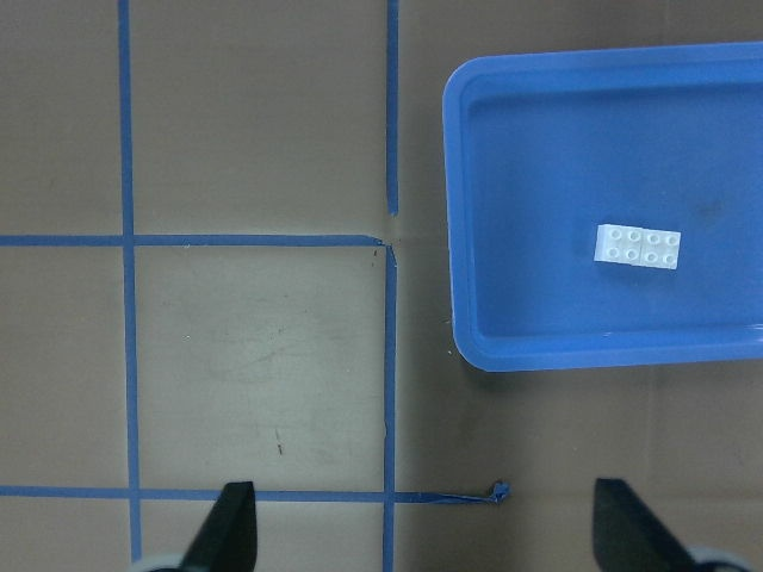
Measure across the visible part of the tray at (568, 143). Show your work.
Physical size ≈ 26.3 cm
Opposite edges: (601, 52), (615, 365)
Size in pixels = √((615 − 601)² + (365 − 52)²) = 313 px
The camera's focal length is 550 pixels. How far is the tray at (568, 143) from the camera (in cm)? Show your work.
Depth = focal length × physical size ÷ size in pixels = 550 × 26.3 ÷ 313 = 46.2 cm
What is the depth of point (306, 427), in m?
0.518
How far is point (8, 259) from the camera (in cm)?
51.4
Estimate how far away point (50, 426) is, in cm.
52.4
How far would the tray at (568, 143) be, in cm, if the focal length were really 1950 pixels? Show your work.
Depth = focal length × physical size ÷ size in pixels = 1950 × 26.3 ÷ 313 = 163.8 cm
